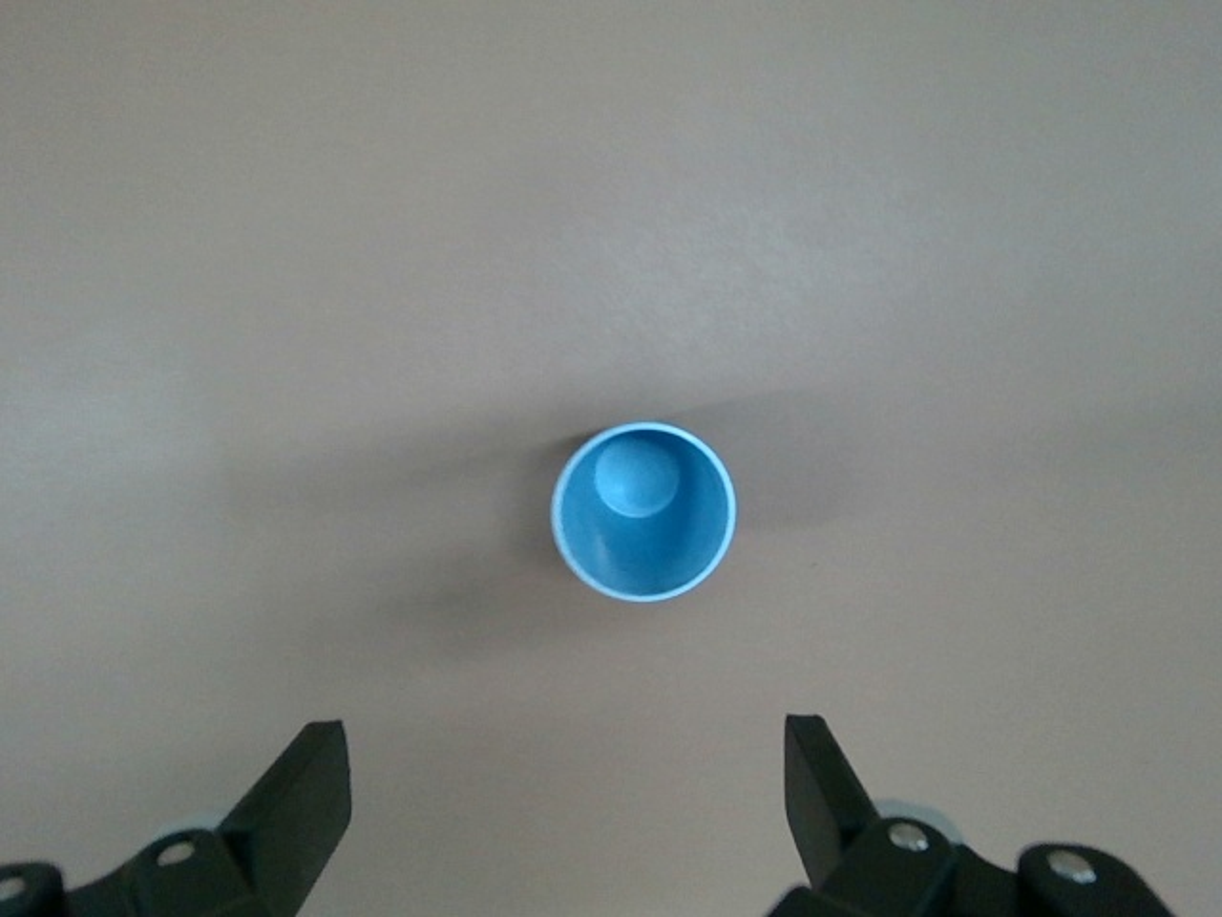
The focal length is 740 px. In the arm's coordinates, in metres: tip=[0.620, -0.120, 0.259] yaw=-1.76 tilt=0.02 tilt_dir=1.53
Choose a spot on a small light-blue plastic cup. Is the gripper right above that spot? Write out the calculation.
Small light-blue plastic cup: pixel (642, 501)
Where the gripper would land: (601, 515)
Error right in the picture ~ 0.022 m
Error up in the picture ~ 0.005 m
Picture right, in the arm's axes = (cos(yaw), sin(yaw)) = (cos(-1.76), sin(-1.76)) = (-0.188, -0.982)
Picture up, in the arm's axes = (-sin(yaw), cos(yaw)) = (0.982, -0.188)
Move = error right * picture right + error up * picture up = 0.022 * (-0.188, -0.982) + 0.005 * (0.982, -0.188) = (0.001, -0.023) m
Goal = tip + move = (0.620, -0.120) + (0.001, -0.023) = (0.621, -0.143) m
Length of the move = sqrt(0.001**2 + (-0.023)**2) = 0.023 m
Lined up (within 0.02 m)? 0.023 >= 0.02, so no
